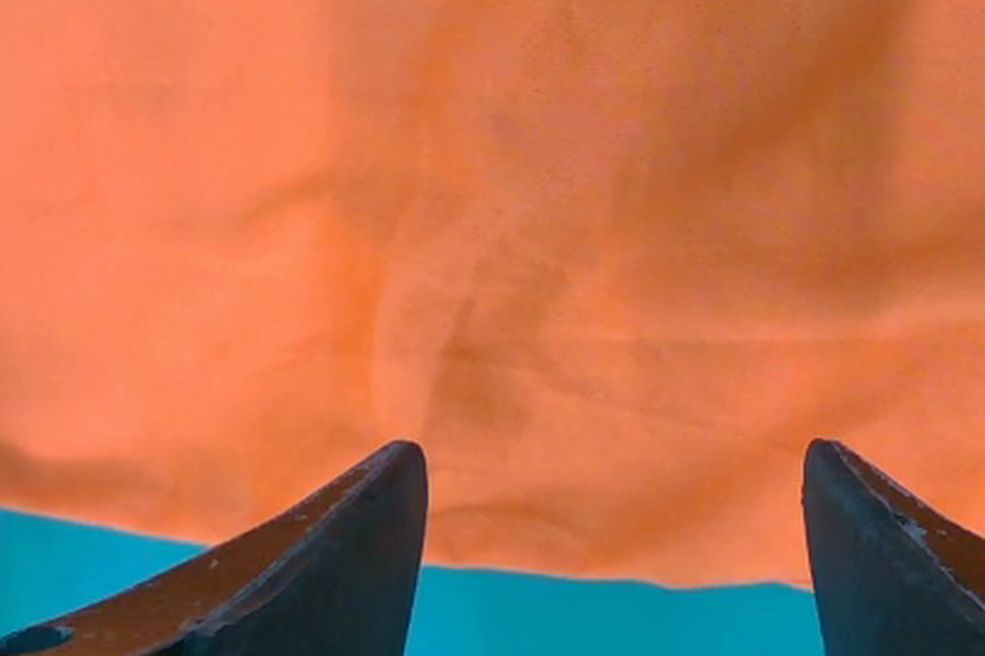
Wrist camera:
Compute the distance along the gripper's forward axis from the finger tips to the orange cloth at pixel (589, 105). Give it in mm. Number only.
90
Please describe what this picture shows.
The picture shows a wrinkled orange cloth lying over a blue surface, with the two dark, worn fingers of a gripper reaching in from the lower edge.
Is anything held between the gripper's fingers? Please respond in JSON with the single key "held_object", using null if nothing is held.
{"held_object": null}
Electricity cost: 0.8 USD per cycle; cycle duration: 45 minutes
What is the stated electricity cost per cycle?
0.8 USD per cycle
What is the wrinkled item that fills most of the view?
An orange cloth
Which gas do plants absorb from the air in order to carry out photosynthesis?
Plants absorb carbon dioxide from the air for photosynthesis.
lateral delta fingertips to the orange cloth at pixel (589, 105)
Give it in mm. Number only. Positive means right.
-6
